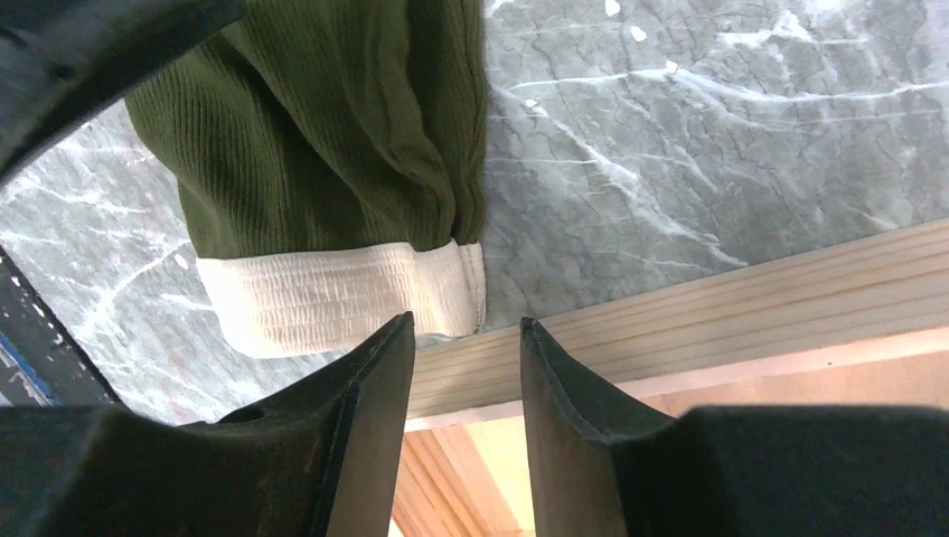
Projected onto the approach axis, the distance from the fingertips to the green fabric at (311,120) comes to 57 mm.
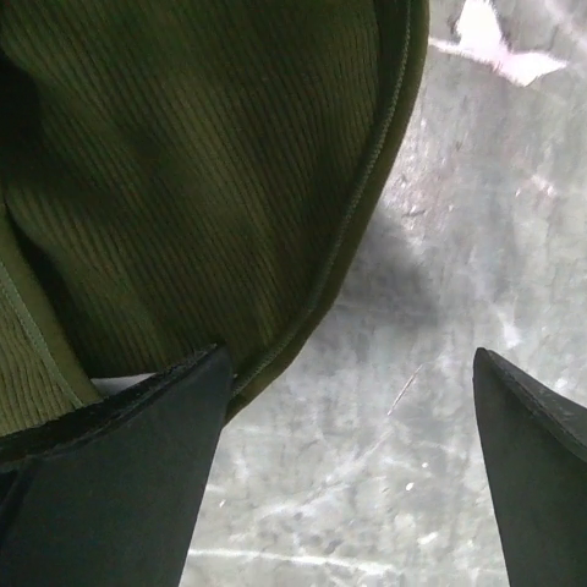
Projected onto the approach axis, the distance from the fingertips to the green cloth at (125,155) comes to 17 mm.
